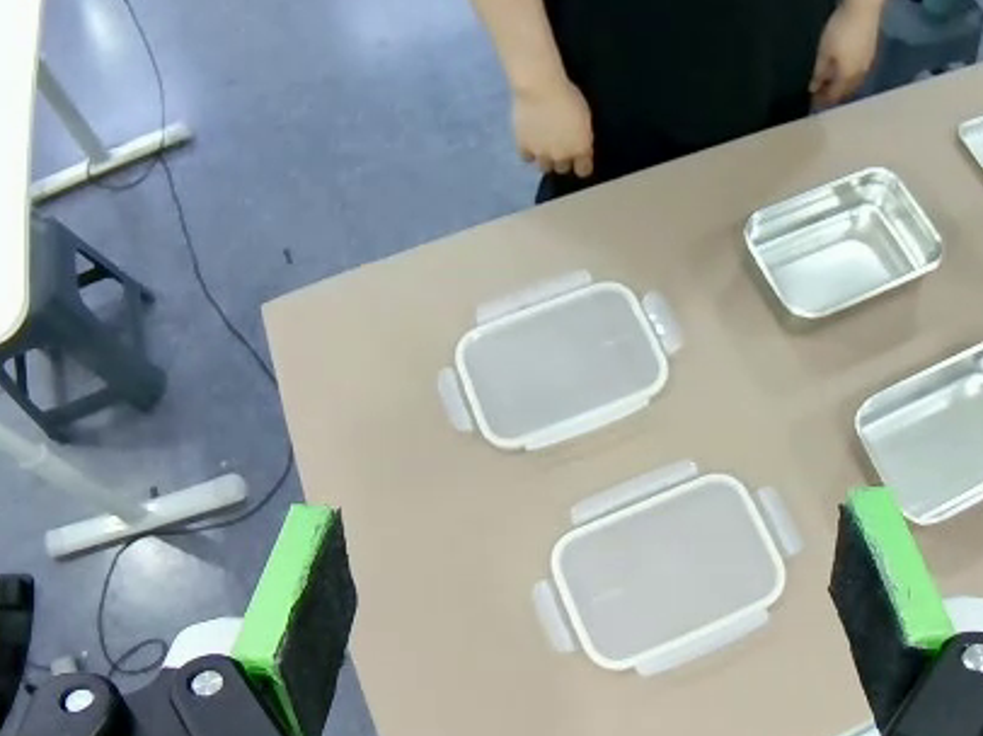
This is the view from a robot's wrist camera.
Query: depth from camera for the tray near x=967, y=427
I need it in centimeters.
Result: The tray near x=967, y=427 sits about 79.0cm away.
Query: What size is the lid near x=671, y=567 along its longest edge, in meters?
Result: I make the lid near x=671, y=567 about 0.192m.
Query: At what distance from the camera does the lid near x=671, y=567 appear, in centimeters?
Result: I'd say 74.0cm.
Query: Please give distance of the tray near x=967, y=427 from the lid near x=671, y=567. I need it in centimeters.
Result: Just about 31.7cm.
